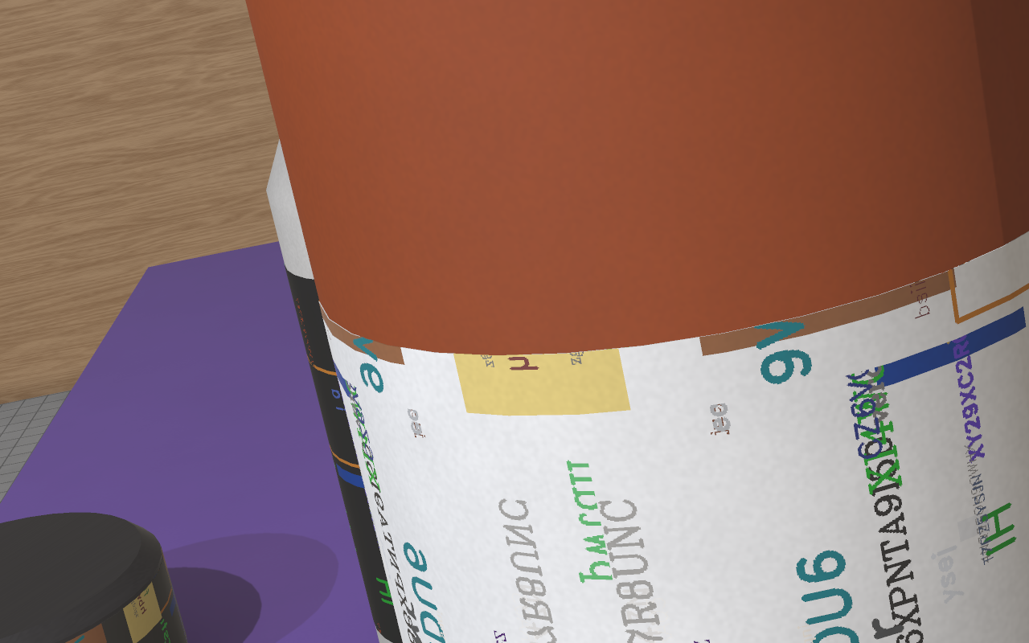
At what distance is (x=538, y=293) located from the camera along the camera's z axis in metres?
0.194

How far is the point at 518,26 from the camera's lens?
0.608 feet

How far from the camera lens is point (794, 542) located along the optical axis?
0.198m

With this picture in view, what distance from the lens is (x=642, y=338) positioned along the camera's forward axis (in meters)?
0.193

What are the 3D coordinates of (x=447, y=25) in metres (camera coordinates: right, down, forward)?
(-0.006, -0.027, 0.188)

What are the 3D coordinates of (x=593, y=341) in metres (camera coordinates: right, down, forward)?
(0.008, 0.002, 0.194)

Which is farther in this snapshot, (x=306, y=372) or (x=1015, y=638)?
(x=306, y=372)

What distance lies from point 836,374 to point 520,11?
1.79 inches

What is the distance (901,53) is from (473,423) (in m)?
0.055

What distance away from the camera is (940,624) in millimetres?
204

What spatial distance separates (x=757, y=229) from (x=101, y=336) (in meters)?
2.866

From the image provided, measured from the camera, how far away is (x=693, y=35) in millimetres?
183

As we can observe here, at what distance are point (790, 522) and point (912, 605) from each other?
16mm

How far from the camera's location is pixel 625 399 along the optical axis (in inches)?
7.68

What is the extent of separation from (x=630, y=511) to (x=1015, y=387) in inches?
1.59

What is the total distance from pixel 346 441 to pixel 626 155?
0.886 ft

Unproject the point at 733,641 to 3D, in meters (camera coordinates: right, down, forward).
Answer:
(0.022, 0.032, 0.202)

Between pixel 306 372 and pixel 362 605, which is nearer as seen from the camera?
pixel 362 605

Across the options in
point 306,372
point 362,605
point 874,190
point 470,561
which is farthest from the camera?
point 306,372

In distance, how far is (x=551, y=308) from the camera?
0.194m

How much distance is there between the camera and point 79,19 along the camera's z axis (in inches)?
111.98

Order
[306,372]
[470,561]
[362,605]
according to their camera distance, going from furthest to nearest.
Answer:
[306,372], [362,605], [470,561]
